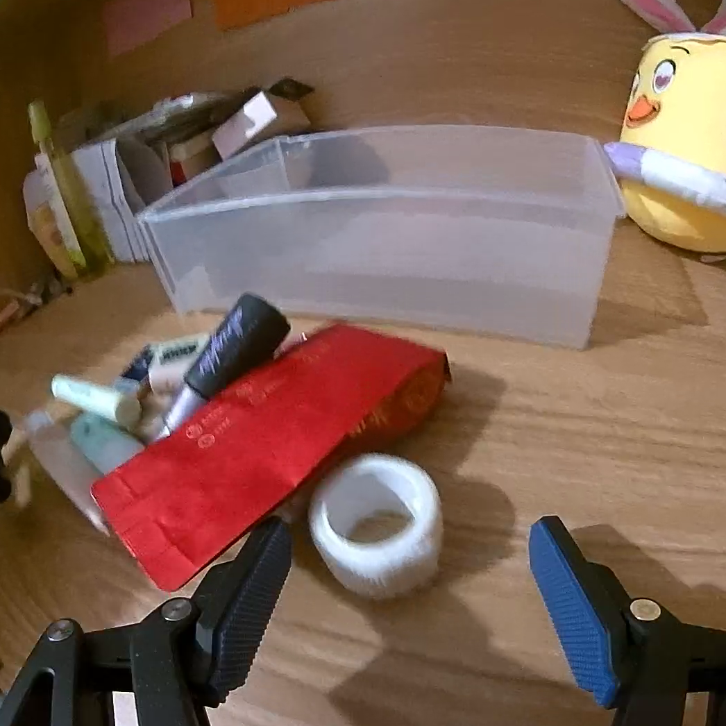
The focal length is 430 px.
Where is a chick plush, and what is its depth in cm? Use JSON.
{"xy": [679, 117], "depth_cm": 17.6}
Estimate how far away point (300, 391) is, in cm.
14.3
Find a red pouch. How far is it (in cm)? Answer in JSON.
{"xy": [347, 390], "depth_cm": 14.3}
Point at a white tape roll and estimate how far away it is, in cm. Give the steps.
Pixel: (374, 484)
Edge pixels: (348, 462), (412, 589)
Size in the image = sqrt((412 - 348)^2 + (589 - 462)^2) = 142 px
Real size ≈ 4.3 cm
Distance from the camera = focal length * real size / size in the image = 430 * 4.3 / 142 = 13.0 cm
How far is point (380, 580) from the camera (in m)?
0.113
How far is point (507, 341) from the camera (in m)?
0.201
